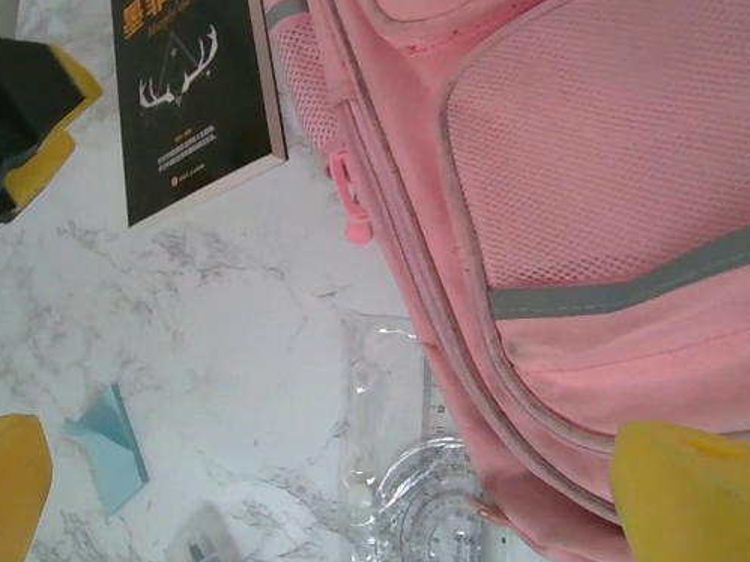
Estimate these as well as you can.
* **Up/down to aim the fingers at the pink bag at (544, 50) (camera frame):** up
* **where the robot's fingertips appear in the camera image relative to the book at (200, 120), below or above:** below
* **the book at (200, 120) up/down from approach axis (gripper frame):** 3.9 cm down
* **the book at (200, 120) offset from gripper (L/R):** 8.5 cm to the left
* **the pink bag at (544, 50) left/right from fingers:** 6.6 cm to the right
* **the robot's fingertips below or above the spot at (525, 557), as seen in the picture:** above
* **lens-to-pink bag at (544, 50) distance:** 18.4 cm
